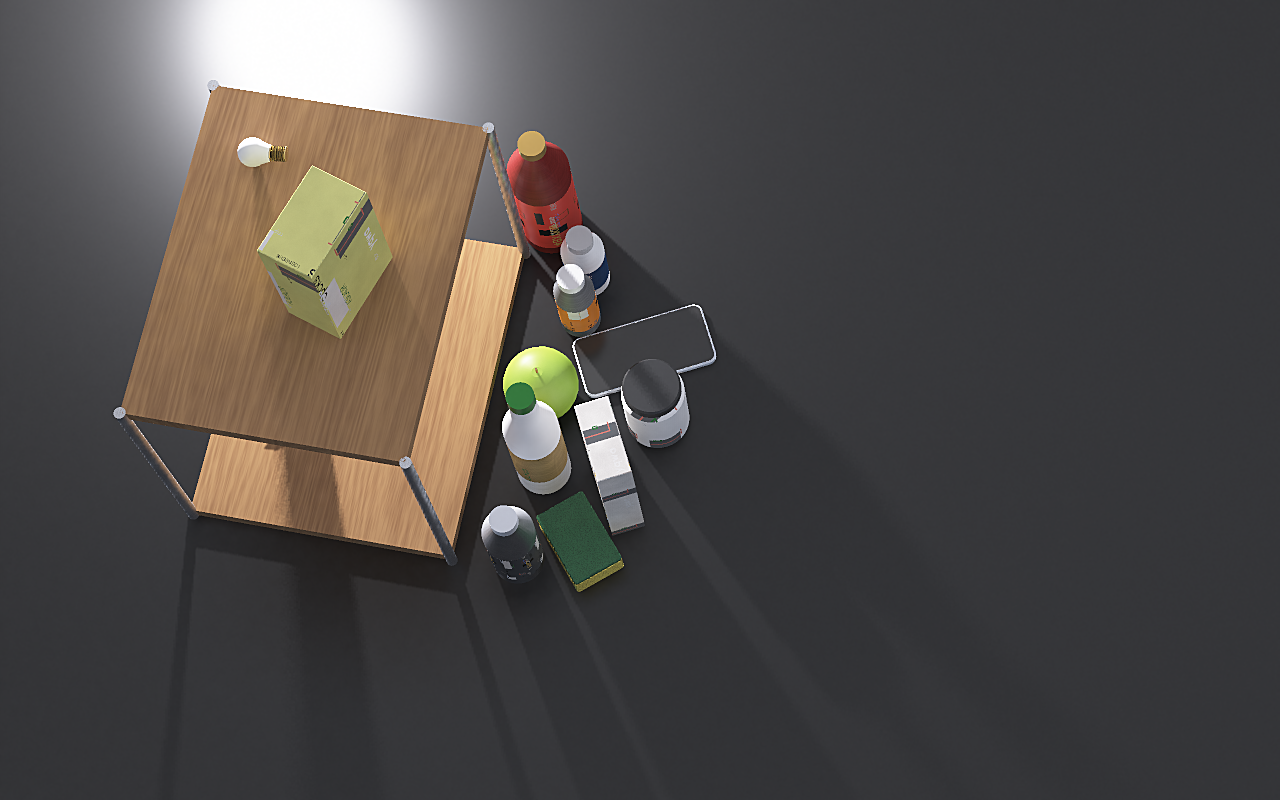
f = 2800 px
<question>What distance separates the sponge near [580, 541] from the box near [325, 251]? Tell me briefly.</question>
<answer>The distance separating the sponge near [580, 541] and the box near [325, 251] is roughly 0.52 m.</answer>
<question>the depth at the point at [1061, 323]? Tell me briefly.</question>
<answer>The camera sees the point at [1061, 323] at a depth of 3.11 m.</answer>
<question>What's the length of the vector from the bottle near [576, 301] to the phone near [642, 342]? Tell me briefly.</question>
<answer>As the crow flies, the bottle near [576, 301] to the phone near [642, 342] is 0.11 m.</answer>
